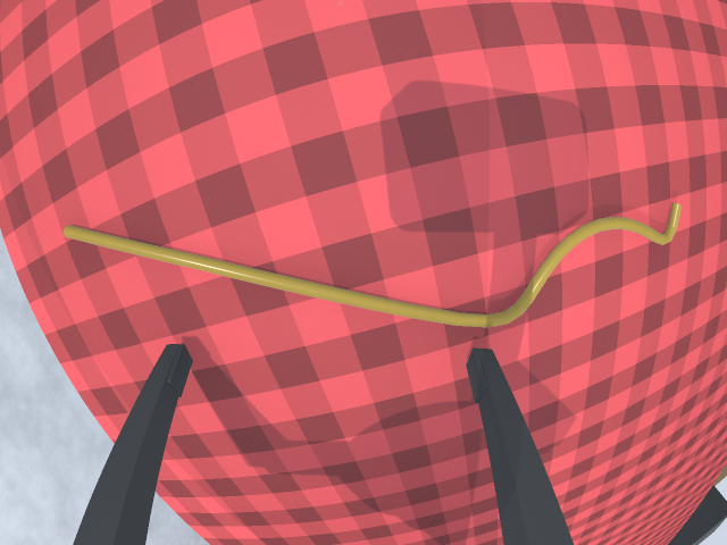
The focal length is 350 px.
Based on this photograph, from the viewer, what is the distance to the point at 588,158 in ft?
0.36

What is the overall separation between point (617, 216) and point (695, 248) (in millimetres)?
71

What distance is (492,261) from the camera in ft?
0.40

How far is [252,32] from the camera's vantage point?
9.2 centimetres

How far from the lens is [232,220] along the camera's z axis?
11.3cm

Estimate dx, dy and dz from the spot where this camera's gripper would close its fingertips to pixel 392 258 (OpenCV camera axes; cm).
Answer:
(2.4, -3.6, -0.4)

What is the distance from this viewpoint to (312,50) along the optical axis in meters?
0.10

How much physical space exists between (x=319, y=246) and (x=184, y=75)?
0.08 metres

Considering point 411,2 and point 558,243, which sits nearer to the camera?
point 411,2

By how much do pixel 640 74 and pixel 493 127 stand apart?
3.17 inches

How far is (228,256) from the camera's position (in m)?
0.12

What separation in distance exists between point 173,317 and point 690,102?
25.3 cm

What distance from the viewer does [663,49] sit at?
0.307ft

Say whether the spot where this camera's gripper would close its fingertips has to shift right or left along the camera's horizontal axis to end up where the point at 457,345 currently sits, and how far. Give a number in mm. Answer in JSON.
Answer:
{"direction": "right", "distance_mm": 51}

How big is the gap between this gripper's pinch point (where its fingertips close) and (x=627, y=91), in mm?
163

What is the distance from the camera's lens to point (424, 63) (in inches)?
3.90

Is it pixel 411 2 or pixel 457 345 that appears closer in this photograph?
pixel 411 2

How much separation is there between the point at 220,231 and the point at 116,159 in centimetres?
5.1

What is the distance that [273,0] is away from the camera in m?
0.09

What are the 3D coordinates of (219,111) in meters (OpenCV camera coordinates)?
(-0.047, -0.053, 0.101)

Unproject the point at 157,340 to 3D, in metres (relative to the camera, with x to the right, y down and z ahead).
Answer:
(-0.086, 0.028, 0.128)

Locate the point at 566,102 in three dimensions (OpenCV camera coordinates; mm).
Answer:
(75, -62, 104)
